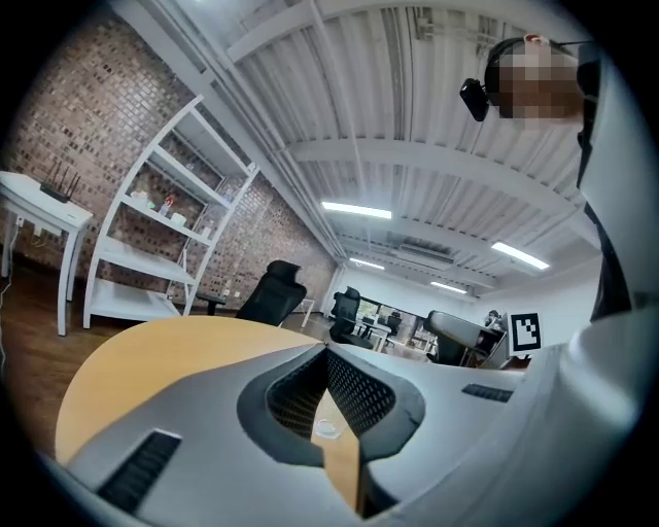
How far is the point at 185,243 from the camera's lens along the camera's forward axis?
146.7 cm

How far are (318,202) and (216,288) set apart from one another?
2.624 m

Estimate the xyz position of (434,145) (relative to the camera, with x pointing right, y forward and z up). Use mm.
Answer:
(1220, 1354, 1352)

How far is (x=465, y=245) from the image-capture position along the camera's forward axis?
2.450m

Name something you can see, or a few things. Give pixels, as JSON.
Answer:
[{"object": "cup", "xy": [325, 429]}]

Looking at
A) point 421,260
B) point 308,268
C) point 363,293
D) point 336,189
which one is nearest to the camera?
point 336,189

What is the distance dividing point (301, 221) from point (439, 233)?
9.809ft

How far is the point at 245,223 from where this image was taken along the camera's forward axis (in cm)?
224.8

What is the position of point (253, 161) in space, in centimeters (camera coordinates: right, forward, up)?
(-113.7, 199.3, 153.3)

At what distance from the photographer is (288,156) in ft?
6.381

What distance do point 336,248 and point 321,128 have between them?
12.314 feet

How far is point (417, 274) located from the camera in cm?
471.3

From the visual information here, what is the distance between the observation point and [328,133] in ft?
5.847

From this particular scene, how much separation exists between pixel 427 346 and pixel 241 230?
6529 mm

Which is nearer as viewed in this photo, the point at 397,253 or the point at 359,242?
the point at 397,253

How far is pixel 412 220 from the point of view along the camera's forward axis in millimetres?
2892

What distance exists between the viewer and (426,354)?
2.359 m

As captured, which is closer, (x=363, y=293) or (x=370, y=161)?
(x=370, y=161)
